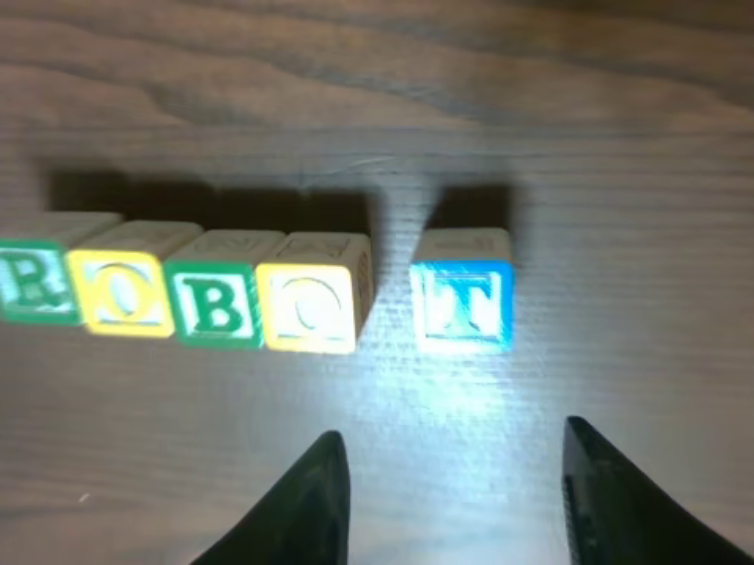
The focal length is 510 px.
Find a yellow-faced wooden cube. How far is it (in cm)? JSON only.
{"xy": [117, 269], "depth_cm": 15.9}
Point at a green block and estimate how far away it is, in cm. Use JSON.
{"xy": [22, 256], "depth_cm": 15.9}
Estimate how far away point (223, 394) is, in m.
0.21
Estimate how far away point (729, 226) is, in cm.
16.8
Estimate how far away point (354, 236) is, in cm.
17.6
